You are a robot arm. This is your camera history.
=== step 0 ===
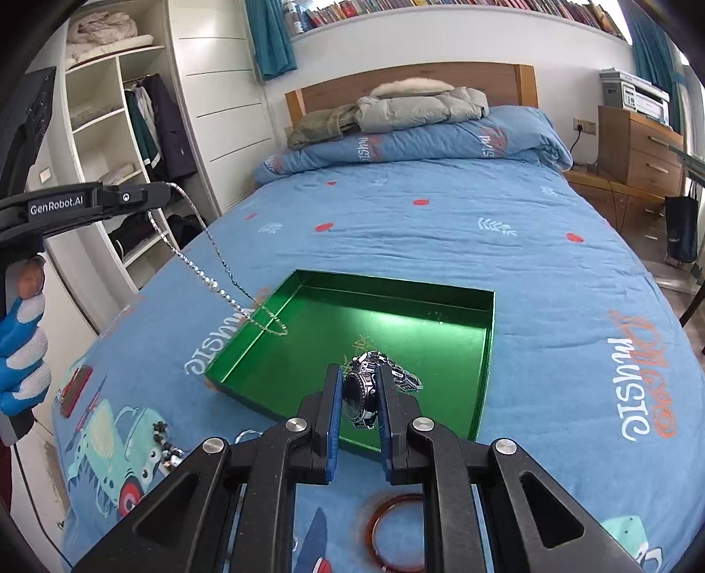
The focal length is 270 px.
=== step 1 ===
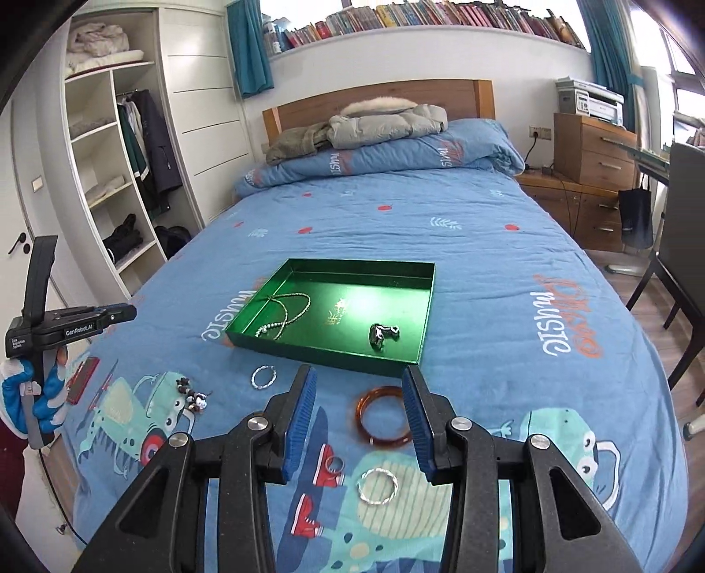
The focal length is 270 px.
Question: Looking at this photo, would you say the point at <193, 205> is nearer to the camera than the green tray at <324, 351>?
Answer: No.

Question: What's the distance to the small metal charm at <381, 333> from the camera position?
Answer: 36.8 cm.

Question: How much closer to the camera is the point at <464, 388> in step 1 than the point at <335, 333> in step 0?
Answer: 5.1 cm.

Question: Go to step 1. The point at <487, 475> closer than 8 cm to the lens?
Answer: Yes.

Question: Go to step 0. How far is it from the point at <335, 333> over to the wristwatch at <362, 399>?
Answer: 24.1 cm.

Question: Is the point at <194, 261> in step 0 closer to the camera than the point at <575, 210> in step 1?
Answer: Yes.

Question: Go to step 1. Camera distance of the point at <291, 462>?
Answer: 6.9 cm.

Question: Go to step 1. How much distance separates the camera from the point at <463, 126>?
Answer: 114.5 cm.

